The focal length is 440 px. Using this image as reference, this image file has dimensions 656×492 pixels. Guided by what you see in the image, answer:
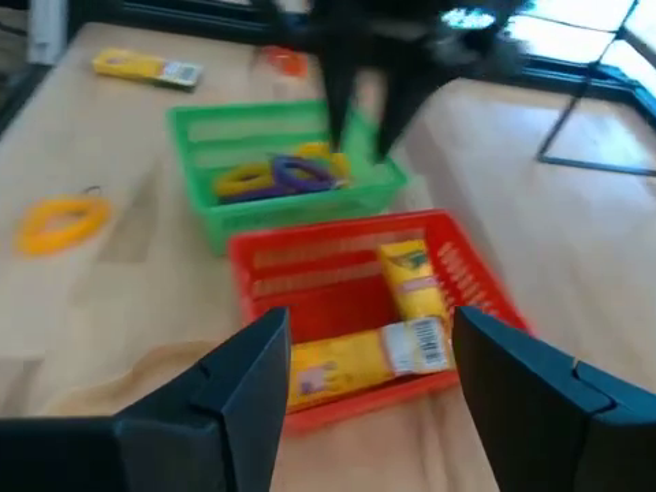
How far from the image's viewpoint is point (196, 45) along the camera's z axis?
51.5 centimetres

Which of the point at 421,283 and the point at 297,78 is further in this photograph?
the point at 297,78

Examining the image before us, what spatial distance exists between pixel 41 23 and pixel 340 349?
0.438 m

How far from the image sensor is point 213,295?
290mm

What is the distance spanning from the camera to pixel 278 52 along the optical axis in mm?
531

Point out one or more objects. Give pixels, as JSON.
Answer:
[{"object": "basket among yellow rings", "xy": [245, 178]}]

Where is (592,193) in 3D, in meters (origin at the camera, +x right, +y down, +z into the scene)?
(0.278, -0.055, 0.455)

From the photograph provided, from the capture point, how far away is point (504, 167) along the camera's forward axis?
18.04 inches

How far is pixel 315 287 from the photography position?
300 millimetres

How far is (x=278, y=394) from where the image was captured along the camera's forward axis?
3.45 inches

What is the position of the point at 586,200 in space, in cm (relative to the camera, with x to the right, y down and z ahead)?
(26.5, -4.7, 44.3)

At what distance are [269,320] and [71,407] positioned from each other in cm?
19.1

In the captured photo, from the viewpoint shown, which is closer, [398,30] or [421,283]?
[398,30]

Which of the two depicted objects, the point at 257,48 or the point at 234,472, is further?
the point at 257,48

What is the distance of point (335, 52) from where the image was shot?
9.53 inches

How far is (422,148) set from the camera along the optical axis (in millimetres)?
454

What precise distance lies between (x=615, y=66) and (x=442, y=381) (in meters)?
0.690

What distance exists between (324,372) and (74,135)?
295mm
